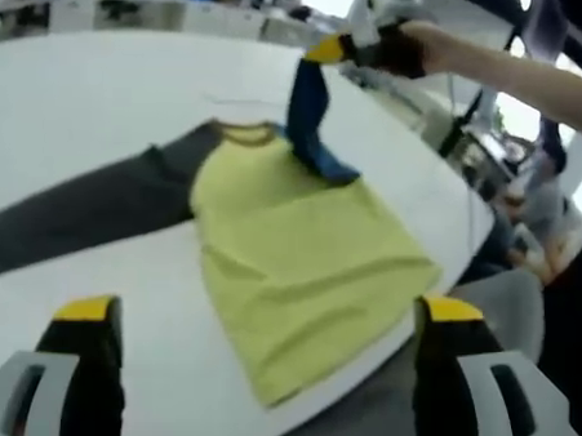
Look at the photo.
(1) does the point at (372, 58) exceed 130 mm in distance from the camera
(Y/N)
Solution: Y.
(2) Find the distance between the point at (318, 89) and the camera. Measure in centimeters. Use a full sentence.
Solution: From the lens, the point at (318, 89) is about 34.9 cm away.
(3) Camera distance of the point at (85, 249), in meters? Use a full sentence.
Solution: The point at (85, 249) lies at roughly 0.235 m from the camera.
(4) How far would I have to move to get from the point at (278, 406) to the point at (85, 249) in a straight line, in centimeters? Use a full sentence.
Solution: The actual distance between the point at (278, 406) and the point at (85, 249) is close to 25.5 cm.
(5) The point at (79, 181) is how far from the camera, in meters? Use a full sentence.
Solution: The range from the camera to the point at (79, 181) is 0.279 m.
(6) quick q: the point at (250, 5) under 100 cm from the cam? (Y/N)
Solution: N.
